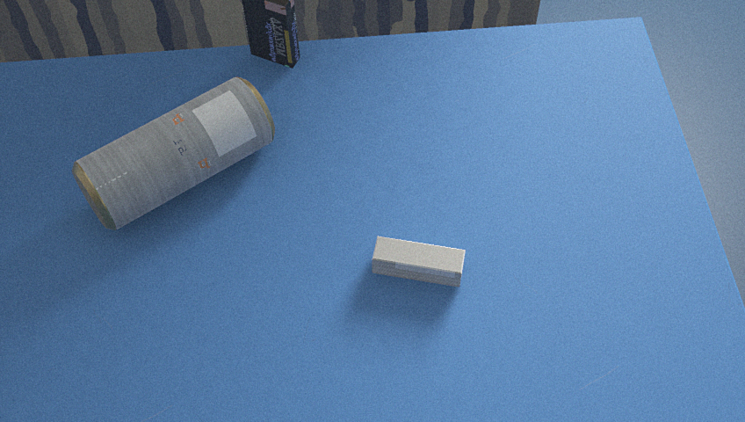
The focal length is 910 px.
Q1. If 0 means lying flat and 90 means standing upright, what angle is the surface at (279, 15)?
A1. 90 deg

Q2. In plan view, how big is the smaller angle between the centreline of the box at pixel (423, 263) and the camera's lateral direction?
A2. 11 deg

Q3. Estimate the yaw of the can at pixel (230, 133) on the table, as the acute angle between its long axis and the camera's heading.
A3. 54 deg

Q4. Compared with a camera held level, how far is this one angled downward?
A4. 56 deg

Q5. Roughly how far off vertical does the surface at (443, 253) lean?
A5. 90 deg

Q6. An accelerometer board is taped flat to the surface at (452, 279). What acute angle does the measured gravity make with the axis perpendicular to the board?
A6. 90 deg

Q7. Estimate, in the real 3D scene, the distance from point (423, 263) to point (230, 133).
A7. 16.0 cm

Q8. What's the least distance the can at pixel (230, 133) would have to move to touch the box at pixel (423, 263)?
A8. 10.9 cm

